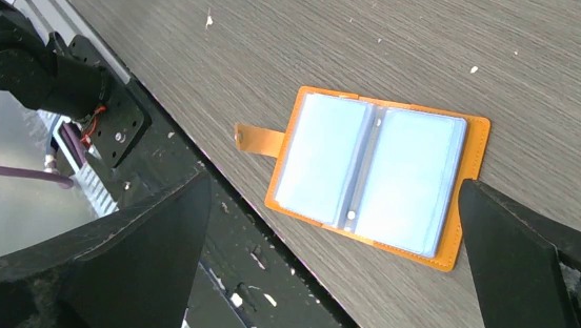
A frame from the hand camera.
- Measure the surface at (438, 52) to the surface at (334, 78), straight line. Answer in a sentence.
- It comes to 8.7 cm.
- Could you estimate how far the surface at (416, 213) is from the camera? Tell me briefly.
- Looks like 29.9 cm.
- Who is nearer to the camera, the surface at (551, 327) or the surface at (438, 52)? Answer in a sentence.
- The surface at (551, 327) is nearer the lens.
- Is the surface at (406, 93) further back in the scene than the surface at (213, 0)?
- no
- Depth reading at the surface at (323, 295)? Tell me briefly.
- Approximately 34.2 cm.
- What's the depth of the surface at (334, 78) in this frame? Answer in a sentence.
- That's 36.5 cm.
